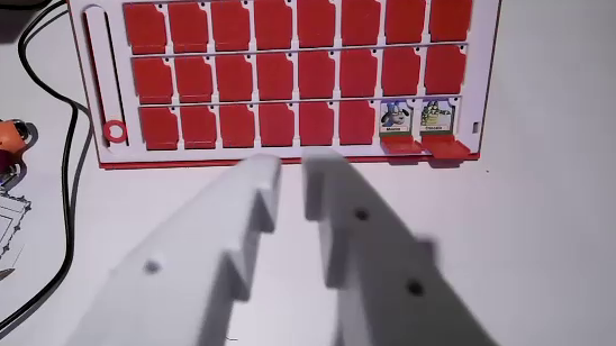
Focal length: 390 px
[INFO] the red board near (x=142, y=17) width (real): 2.8 cm
[INFO] the red board near (x=142, y=17) observed depth: 28.2 cm
